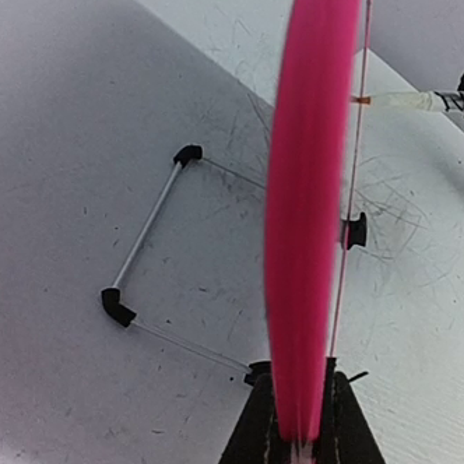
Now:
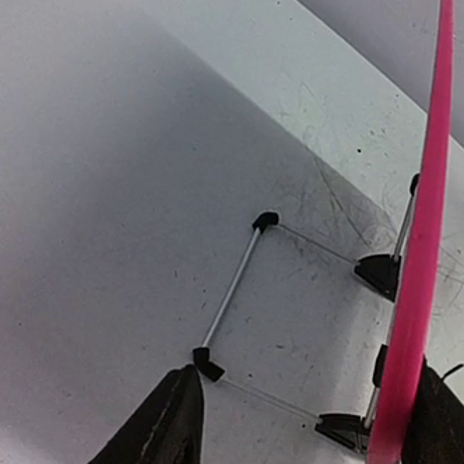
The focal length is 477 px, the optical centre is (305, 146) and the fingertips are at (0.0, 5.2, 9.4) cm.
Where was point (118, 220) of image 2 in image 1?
[25, 155]
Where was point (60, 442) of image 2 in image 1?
out of view
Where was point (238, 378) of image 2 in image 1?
[153, 323]
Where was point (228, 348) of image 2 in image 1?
[142, 291]
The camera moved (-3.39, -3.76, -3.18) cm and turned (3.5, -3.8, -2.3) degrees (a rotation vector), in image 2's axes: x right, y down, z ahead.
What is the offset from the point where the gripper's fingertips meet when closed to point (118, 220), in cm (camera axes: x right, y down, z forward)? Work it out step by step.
Match in image 1: (25, 155)
Lens distortion: too large to triangulate
Estimated depth ~ 32.4 cm
Right of the camera ~ -13.6 cm
Down from the camera ~ 5.3 cm
Offset = (right, down, depth) - fingertips = (-13.6, 5.3, 32.4) - (0.0, 5.2, 9.4) = (-13.6, 0.1, 23.0) cm
If I closed now, would that point be between the fingertips? no
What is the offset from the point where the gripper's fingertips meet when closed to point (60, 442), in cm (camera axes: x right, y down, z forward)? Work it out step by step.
Match in image 1: out of view, so can't triangulate
Estimated depth ~ 20.9 cm
Right of the camera ~ -13.8 cm
Down from the camera ~ 16.7 cm
Offset = (right, down, depth) - fingertips = (-13.8, 16.7, 20.9) - (0.0, 5.2, 9.4) = (-13.8, 11.5, 11.5) cm
If I closed now, would that point be between the fingertips? no
